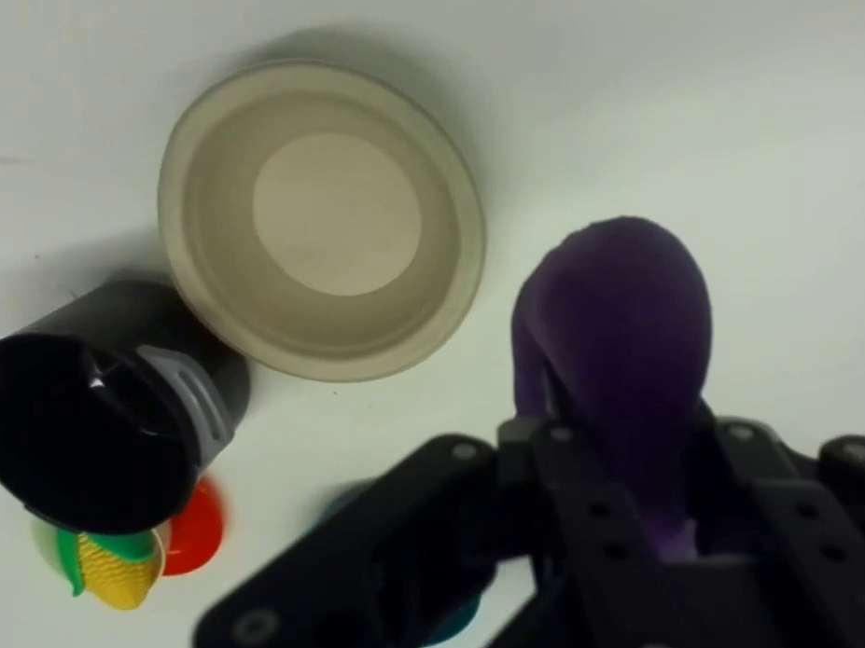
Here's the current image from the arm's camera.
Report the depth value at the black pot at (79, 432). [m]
0.363 m
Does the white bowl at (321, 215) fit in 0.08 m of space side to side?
Nope
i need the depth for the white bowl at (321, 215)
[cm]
35.5 cm
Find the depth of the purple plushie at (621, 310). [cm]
14.9 cm
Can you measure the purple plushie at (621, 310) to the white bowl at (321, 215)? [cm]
24.2 cm
